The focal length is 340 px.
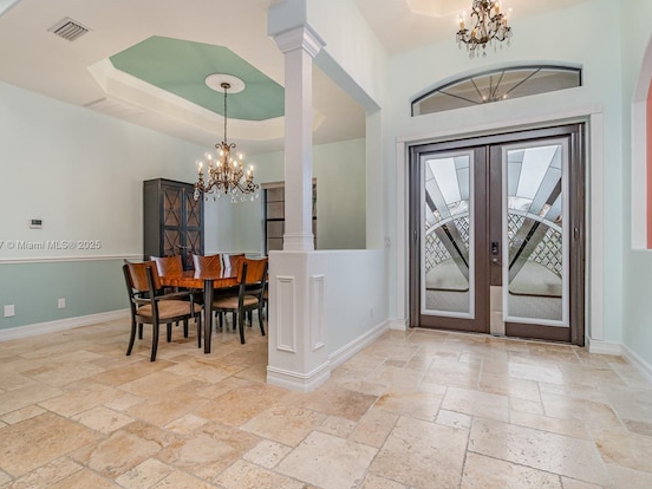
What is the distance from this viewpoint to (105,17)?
2.82 m

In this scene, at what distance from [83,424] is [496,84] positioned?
4.89 m

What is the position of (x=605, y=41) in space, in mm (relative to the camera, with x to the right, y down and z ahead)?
(2744, -1989, 3306)

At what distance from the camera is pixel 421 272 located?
4291mm

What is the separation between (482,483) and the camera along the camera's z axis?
151cm

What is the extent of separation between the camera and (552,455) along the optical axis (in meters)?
1.71

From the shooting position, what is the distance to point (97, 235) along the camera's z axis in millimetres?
4825

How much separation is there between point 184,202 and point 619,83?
577cm

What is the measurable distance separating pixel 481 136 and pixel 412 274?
1.82 m

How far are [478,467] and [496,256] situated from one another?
273cm

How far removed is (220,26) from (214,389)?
9.59 ft

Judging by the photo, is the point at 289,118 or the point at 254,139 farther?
the point at 254,139

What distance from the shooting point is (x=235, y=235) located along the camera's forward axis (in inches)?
282

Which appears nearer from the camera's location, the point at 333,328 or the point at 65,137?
the point at 333,328

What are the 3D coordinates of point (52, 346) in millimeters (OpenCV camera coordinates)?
(-2929, 1096, 3616)

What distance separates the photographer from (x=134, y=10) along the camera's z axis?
8.92ft

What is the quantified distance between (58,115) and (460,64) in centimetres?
507

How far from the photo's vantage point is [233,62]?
3.95m

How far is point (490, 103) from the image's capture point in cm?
381

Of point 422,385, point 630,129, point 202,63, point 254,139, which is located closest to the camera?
point 422,385

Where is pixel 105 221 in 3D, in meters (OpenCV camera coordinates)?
(-3.21, -0.33, 4.93)

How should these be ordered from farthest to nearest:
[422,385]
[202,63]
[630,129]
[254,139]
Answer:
[254,139]
[202,63]
[630,129]
[422,385]

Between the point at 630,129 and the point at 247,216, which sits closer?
the point at 630,129
